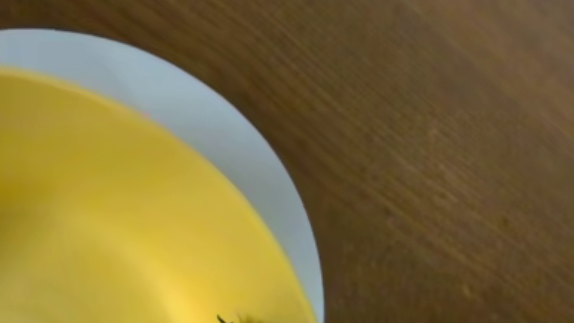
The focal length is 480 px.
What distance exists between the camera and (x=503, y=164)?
24.1cm

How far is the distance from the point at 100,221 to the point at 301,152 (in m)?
0.10

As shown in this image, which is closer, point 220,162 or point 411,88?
point 220,162

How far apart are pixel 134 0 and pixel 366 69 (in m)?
0.10

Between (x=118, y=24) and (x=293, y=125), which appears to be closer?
(x=118, y=24)

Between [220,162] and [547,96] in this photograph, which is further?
[547,96]

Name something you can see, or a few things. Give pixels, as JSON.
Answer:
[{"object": "scale", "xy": [214, 151]}]

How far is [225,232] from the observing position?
0.10m

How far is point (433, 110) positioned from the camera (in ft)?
0.75

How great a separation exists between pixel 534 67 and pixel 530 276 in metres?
0.11

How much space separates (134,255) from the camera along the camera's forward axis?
110mm

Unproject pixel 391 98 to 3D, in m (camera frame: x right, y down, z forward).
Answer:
(0.046, -0.027, 0.220)

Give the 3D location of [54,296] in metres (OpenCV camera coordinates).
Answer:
(-0.054, 0.031, 0.106)

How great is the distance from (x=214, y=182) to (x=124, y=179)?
0.02 m

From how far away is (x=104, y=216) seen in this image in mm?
106

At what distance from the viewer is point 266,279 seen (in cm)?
9.6

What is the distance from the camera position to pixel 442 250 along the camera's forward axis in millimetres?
212

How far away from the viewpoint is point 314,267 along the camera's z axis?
14.0 cm
